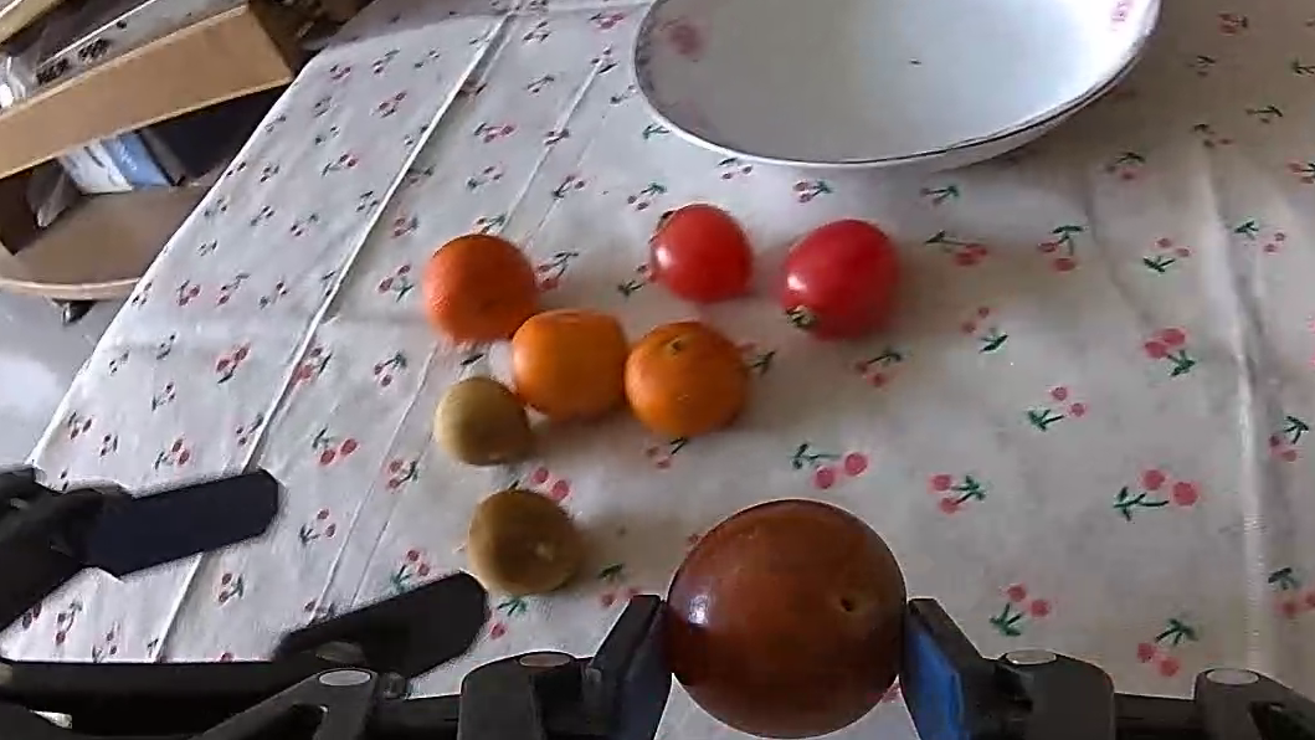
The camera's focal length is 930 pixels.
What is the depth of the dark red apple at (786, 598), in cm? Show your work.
Physical span ≈ 3.6 cm
Edges: (786, 500), (786, 738)
Apparent span = 738 - 500 = 238 px
Depth = focal length · physical span / apparent span = 930 · 3.6 / 238 = 14.1 cm
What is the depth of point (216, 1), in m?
0.431
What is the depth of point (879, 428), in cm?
23.2
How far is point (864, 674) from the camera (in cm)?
13.1
